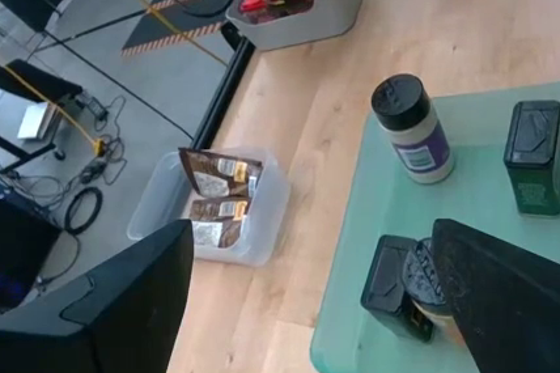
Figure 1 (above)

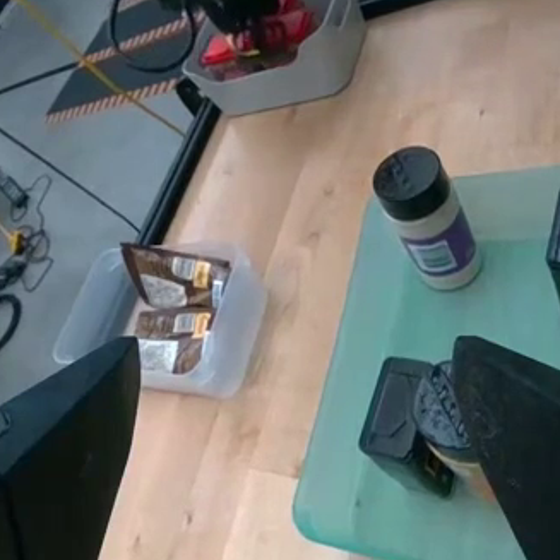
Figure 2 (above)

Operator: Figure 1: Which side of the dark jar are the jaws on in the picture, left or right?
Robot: left
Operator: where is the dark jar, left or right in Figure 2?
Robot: right
